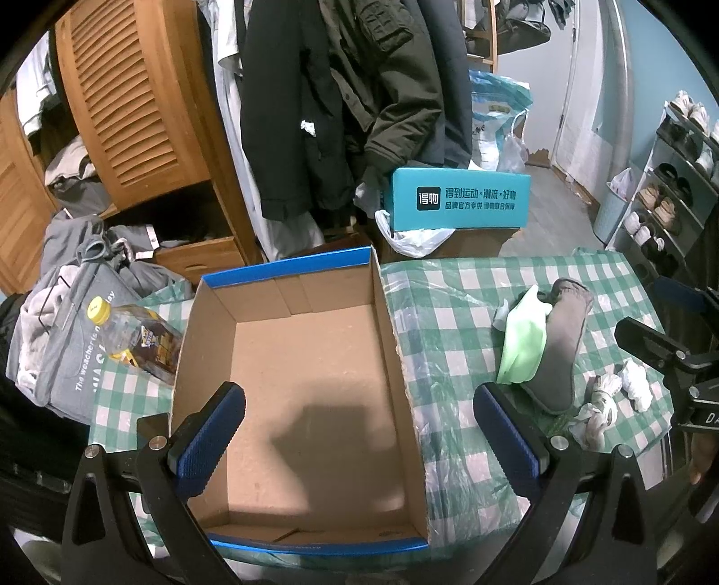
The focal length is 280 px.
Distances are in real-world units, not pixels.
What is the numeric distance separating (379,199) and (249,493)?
625 mm

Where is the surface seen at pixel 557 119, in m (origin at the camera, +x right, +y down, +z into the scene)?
(1.295, -1.202, 1.128)

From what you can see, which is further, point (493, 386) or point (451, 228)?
point (451, 228)

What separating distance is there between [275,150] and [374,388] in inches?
18.71

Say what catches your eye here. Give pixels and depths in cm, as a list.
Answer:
- cardboard box [306,387]: 33.6 cm
- table [454,288]: 40.5 cm

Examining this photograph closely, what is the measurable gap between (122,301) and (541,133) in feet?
7.215

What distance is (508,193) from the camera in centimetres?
52.5

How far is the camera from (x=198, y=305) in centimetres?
29.9

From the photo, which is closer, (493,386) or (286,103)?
(493,386)

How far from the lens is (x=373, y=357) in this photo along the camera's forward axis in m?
0.355

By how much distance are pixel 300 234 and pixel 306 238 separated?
0.030 meters

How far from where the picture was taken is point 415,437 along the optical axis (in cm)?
19.0

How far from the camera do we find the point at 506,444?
72 millimetres

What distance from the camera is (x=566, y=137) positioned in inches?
45.45

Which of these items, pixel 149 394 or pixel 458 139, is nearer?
pixel 149 394

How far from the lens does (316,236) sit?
2.852 feet

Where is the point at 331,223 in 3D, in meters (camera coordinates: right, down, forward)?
(-0.090, -0.269, 0.899)

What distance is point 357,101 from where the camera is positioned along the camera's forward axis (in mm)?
479
